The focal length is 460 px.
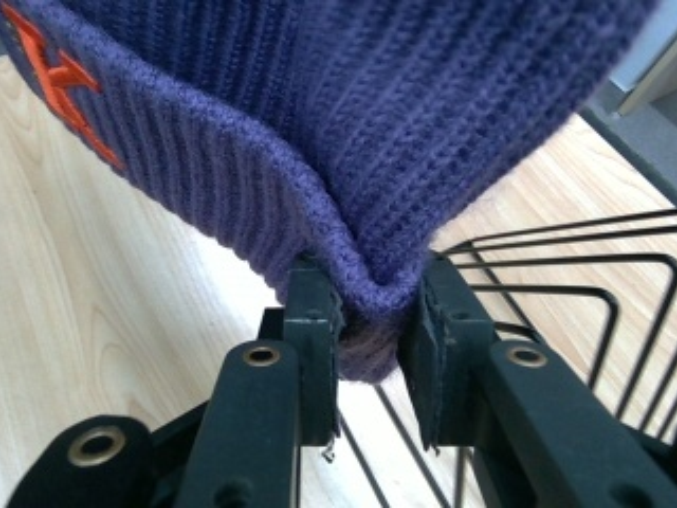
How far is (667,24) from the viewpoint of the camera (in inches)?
45.47

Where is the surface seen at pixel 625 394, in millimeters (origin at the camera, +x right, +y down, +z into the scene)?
(197, 97, 317)

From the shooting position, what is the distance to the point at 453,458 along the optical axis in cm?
28.8

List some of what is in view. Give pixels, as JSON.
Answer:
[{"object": "rolled cuff", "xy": [369, 312]}]

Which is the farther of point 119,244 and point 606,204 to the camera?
point 606,204

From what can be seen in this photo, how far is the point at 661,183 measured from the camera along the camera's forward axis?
1.237 metres

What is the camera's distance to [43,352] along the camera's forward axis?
0.291 meters

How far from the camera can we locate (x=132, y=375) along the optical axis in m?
0.290

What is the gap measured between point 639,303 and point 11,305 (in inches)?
18.07

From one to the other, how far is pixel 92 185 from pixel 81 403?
0.557 ft

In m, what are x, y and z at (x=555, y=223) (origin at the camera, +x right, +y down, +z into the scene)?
(0.182, -0.026, 0.389)

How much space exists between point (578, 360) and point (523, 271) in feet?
0.246

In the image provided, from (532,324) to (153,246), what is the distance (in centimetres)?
28.5

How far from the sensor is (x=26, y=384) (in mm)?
280

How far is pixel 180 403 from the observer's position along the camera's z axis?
0.285m

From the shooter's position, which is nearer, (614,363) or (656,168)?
(614,363)

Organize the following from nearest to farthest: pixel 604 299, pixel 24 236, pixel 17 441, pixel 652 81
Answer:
pixel 17 441 < pixel 24 236 < pixel 604 299 < pixel 652 81

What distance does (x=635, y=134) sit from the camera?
1.319 meters
